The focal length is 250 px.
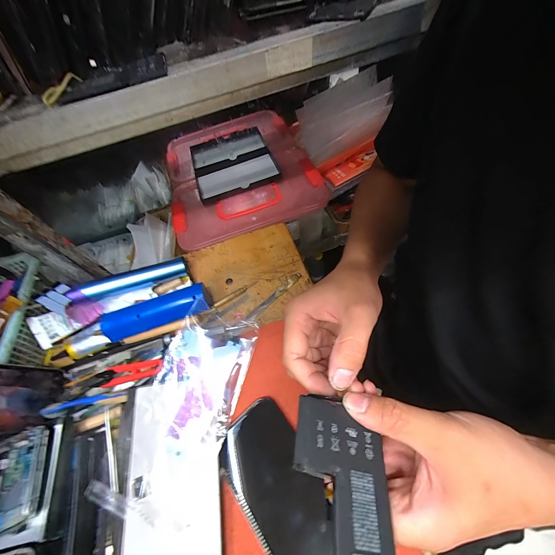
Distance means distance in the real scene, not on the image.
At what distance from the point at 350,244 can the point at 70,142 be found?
0.305 meters

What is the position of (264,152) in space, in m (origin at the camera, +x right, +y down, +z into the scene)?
(-0.030, -0.282, 0.556)

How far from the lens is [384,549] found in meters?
0.137

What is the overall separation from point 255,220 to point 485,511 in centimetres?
44.8

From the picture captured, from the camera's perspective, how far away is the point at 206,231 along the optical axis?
18.74 inches

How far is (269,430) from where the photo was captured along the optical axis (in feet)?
0.855

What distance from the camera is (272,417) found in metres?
0.268

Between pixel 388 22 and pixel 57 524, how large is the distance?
1.803 feet

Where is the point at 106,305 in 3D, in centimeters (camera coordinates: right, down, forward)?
(-24.3, 4.0, 35.0)

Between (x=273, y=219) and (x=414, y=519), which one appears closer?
(x=414, y=519)

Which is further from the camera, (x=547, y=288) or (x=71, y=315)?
(x=71, y=315)

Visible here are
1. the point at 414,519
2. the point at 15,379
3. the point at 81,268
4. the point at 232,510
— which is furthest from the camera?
the point at 81,268

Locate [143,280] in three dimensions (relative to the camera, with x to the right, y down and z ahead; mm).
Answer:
(-193, 5, 356)

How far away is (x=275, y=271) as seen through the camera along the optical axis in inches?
14.90

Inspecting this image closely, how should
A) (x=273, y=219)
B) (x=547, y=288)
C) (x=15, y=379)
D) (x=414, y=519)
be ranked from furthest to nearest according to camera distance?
(x=273, y=219), (x=15, y=379), (x=547, y=288), (x=414, y=519)

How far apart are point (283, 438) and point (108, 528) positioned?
0.191m

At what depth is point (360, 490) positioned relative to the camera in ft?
0.494

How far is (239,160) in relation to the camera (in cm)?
55.7

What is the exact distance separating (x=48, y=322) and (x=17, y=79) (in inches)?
10.92

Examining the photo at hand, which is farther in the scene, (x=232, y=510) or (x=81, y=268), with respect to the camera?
(x=81, y=268)

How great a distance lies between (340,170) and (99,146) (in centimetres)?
44.6

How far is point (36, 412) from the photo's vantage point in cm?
27.8

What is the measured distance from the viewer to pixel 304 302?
21.6 centimetres
